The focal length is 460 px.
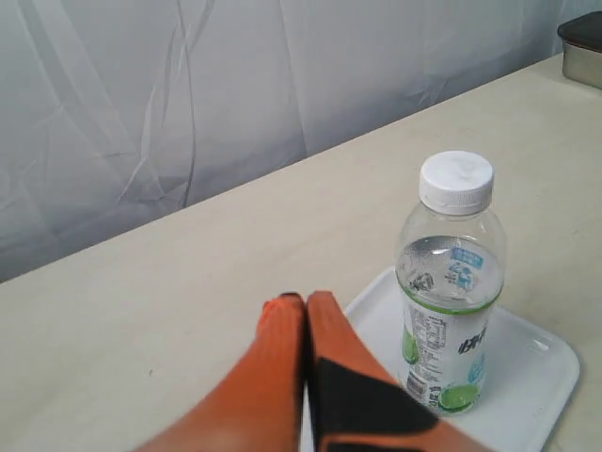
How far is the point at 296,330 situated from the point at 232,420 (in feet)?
0.102

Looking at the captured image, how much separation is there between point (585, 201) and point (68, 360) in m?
0.610

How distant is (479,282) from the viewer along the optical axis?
0.287m

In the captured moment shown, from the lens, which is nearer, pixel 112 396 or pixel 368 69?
pixel 112 396

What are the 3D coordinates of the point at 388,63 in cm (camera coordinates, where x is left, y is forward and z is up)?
(-15.1, 78.5, 23.9)

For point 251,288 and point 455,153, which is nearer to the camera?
point 455,153

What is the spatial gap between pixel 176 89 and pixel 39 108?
168 mm

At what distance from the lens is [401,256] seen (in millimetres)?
310

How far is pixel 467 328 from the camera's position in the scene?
304mm

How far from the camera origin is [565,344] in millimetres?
413

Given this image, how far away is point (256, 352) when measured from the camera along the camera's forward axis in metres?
0.086

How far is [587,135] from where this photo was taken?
0.678m

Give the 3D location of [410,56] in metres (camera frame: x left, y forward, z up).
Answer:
(-0.191, 0.801, 0.255)

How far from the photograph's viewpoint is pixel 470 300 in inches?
11.39

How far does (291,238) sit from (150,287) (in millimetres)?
176

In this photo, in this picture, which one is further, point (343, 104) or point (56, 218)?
point (343, 104)

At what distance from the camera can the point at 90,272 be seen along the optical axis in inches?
22.91
